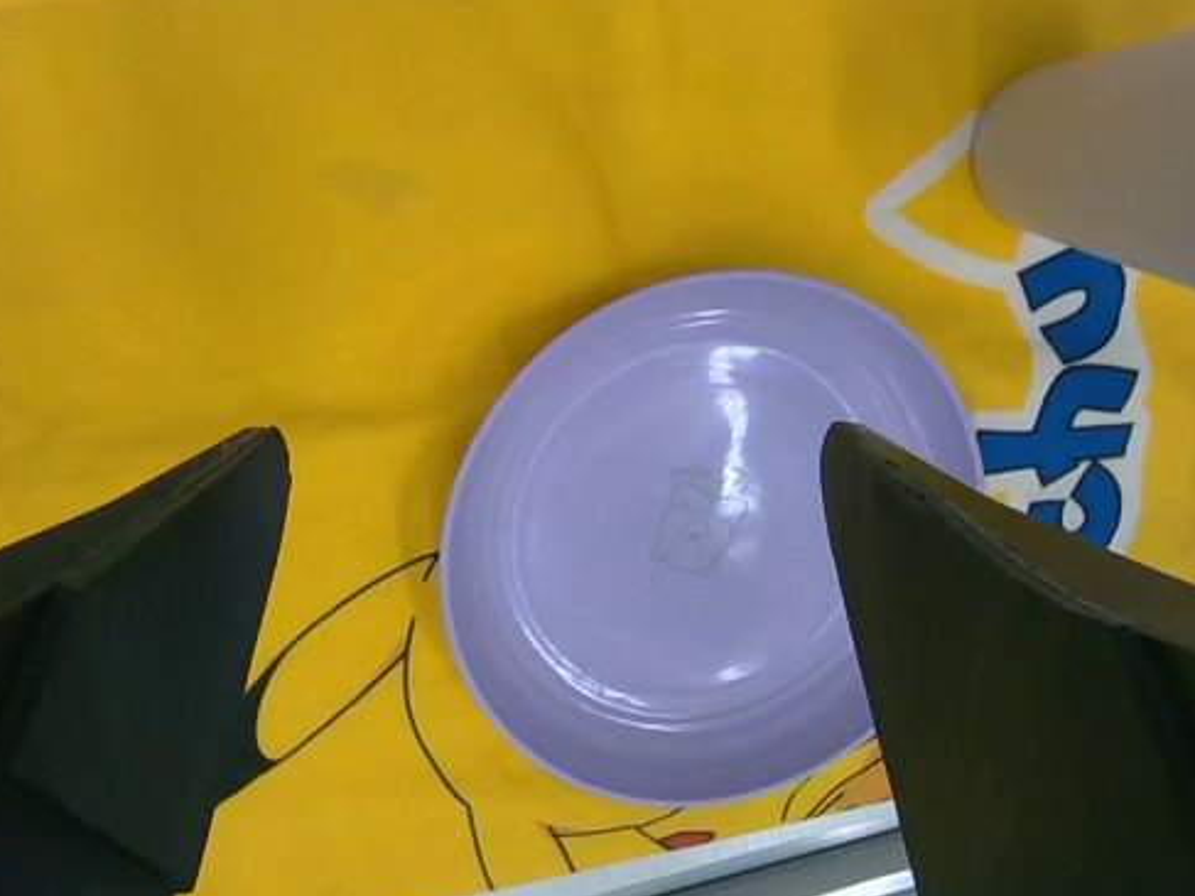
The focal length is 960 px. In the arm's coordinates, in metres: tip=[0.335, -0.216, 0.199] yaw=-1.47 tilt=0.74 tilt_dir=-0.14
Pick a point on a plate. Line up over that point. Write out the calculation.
Plate: at (649, 627)
Where the gripper would land: (445, 305)
Gap right in the picture ≈ 0.072 m
Gap up in the picture ≈ -0.123 m
Picture right, in the arm's axes = (cos(yaw), sin(yaw)) = (cos(-1.47), sin(-1.47)) = (0.101, -0.995)
Picture up, in the arm's axes = (-sin(yaw), cos(yaw)) = (0.995, 0.101)
Move = gap right · picture right + gap up · picture up = 0.072 · (0.101, -0.995) + (-0.123) · (0.995, 0.101) = (-0.115, -0.084) m
New position = tip + move = (0.335, -0.216) + (-0.115, -0.084) = (0.220, -0.300) m
Length of the move = √((-0.115)² + (-0.084)²) = 0.142 m
Already lined up (within 0.02 m)? 0.142 ≥ 0.02, so no
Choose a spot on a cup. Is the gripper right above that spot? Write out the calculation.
Cup: at (1161, 155)
Where the gripper would land: (445, 305)
Gap right in the picture ≈ 0.181 m
Gap up in the picture ≈ 0.047 m
Picture right, in the arm's axes = (cos(yaw), sin(yaw)) = (cos(-1.47), sin(-1.47)) = (0.101, -0.995)
Picture up, in the arm's axes = (-sin(yaw), cos(yaw)) = (0.995, 0.101)
Move = gap right · picture right + gap up · picture up = 0.181 · (0.101, -0.995) + 0.047 · (0.995, 0.101) = (0.065, -0.175) m
New position = tip + move = (0.335, -0.216) + (0.065, -0.175) = (0.400, -0.391) m
Length of the move = √(0.065² + (-0.175)²) = 0.187 m
Lined up (within 0.02 m)? 0.187 ≥ 0.02, so no
